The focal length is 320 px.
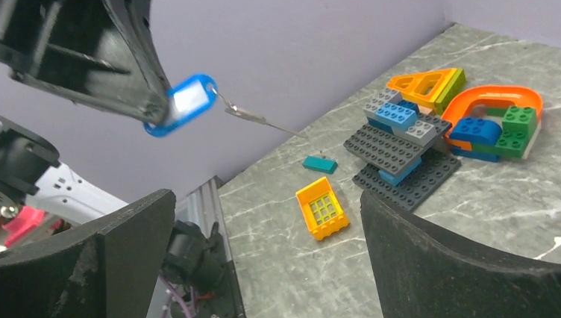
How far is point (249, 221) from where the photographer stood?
67.5 centimetres

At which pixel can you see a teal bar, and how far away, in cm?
[320,163], 66.5 cm

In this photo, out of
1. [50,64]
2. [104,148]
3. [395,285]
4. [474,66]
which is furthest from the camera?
[104,148]

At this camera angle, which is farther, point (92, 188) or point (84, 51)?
point (92, 188)

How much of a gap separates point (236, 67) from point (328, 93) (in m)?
0.241

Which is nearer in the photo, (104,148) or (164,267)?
(164,267)

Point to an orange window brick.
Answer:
[321, 213]

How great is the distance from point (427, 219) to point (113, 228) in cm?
47.7

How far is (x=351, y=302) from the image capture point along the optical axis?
455 millimetres

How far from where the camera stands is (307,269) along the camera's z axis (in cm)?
52.7

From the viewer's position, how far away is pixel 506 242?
40.8 cm

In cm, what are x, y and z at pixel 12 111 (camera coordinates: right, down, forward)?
(-53.7, -9.5, 63.5)

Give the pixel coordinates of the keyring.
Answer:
[180, 102]

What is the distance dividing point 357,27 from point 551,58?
1.222ft

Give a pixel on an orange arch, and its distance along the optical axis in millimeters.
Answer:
(493, 102), 522 millimeters

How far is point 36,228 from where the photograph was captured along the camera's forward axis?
1.201 meters

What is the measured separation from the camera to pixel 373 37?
77.4 cm

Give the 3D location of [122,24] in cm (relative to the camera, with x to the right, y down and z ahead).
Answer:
(-8.9, -7.6, 18.1)

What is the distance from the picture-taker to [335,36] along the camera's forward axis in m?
0.744

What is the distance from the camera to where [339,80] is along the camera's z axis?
0.804 meters

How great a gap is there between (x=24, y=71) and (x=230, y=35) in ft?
1.791
